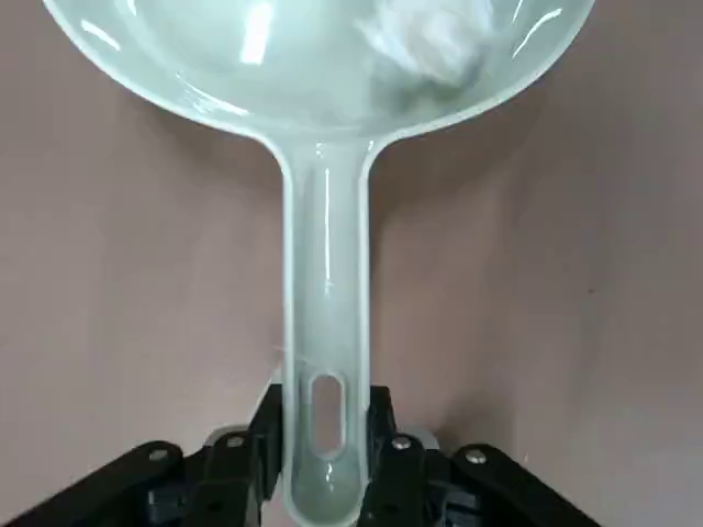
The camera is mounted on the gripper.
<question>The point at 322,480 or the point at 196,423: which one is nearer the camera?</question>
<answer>point at 322,480</answer>
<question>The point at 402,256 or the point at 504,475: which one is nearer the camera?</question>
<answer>point at 504,475</answer>
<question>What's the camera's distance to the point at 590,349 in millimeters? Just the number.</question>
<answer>227</answer>
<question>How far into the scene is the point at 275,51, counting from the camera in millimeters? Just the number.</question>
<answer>198</answer>
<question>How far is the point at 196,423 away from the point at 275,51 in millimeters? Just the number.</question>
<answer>192</answer>
